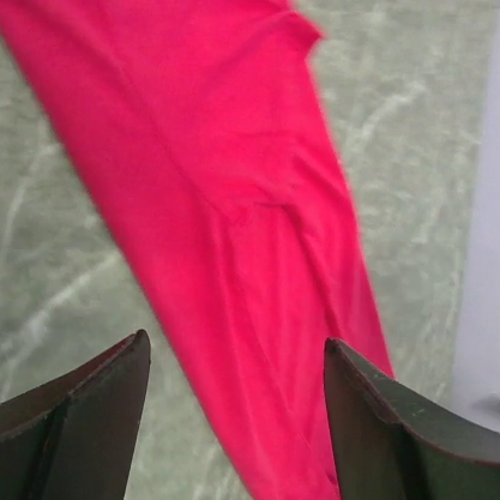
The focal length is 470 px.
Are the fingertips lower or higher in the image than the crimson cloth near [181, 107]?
lower
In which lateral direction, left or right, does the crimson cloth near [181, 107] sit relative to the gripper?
left
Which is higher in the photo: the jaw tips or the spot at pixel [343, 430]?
the jaw tips
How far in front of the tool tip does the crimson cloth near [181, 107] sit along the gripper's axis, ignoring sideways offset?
20.0 cm
